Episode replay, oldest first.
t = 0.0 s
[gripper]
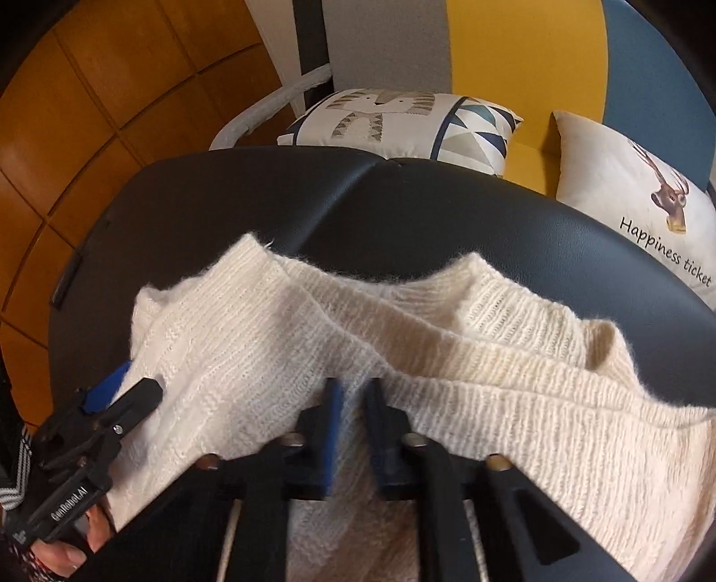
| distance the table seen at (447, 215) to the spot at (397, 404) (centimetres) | 14.8 |
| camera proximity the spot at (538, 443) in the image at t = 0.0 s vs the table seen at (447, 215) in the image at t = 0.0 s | spot at (538, 443) in the image at t = 0.0 s |
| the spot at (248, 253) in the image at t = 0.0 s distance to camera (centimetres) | 17.1 |
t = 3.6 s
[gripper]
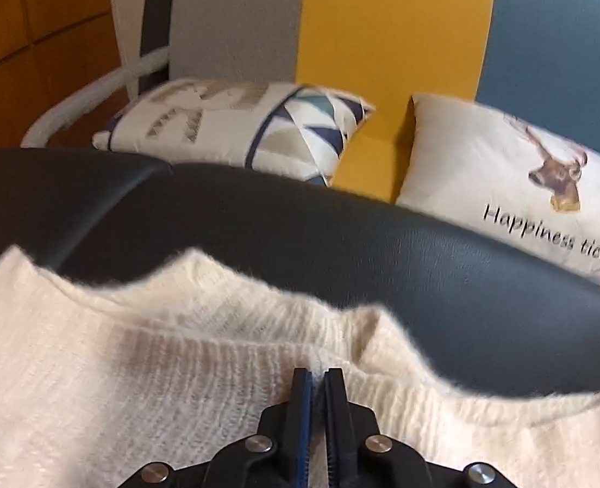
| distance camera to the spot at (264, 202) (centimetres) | 23.9 |
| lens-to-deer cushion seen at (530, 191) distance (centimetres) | 40.7 |
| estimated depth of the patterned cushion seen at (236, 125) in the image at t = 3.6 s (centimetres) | 50.3 |
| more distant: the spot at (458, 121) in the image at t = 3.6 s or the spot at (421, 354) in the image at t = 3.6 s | spot at (458, 121) in the image at t = 3.6 s |
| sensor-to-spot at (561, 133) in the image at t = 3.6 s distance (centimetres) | 49.8 |
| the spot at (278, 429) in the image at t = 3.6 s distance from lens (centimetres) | 8.2 |
